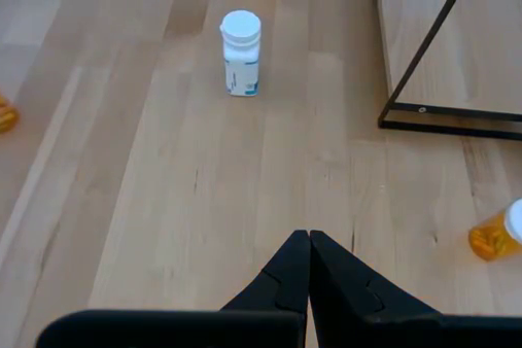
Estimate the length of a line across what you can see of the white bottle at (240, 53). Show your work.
Actual size ≈ 3.6 cm
Opposite edges: (223, 53), (258, 53)
Size in pixels = 258 - 223 = 35 px
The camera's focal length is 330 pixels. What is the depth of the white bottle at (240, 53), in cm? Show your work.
Distance from the camera = focal length · actual size / size in pixels = 330 · 3.6 / 35 = 33.9 cm
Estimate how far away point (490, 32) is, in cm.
41.6
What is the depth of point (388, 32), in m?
0.400
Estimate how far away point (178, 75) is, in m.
0.403
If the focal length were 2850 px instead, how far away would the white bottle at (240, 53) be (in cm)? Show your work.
Distance from the camera = focal length · actual size / size in pixels = 2850 · 3.6 / 35 = 293.1 cm
